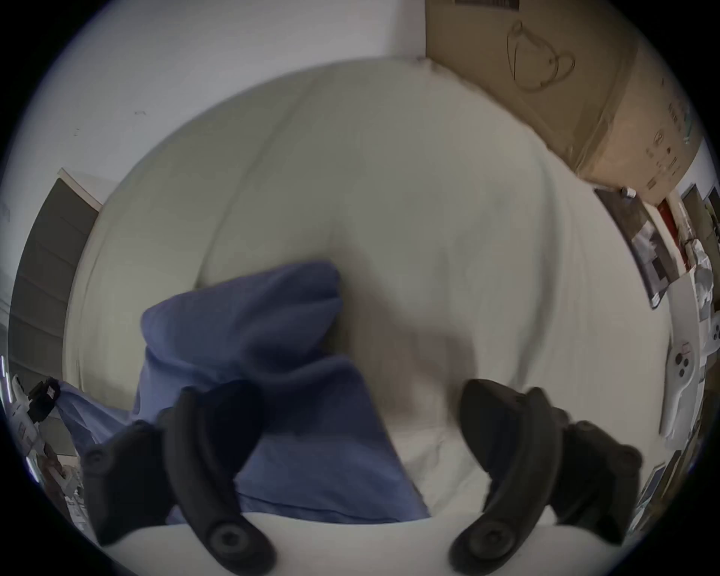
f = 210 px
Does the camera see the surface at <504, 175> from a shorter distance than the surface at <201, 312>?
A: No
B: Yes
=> A
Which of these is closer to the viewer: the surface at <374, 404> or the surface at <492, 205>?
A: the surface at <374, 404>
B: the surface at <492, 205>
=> A
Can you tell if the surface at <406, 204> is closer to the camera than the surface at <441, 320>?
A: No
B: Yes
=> A
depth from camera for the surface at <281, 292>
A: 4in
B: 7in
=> A
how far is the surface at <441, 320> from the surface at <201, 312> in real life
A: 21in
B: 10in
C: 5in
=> C
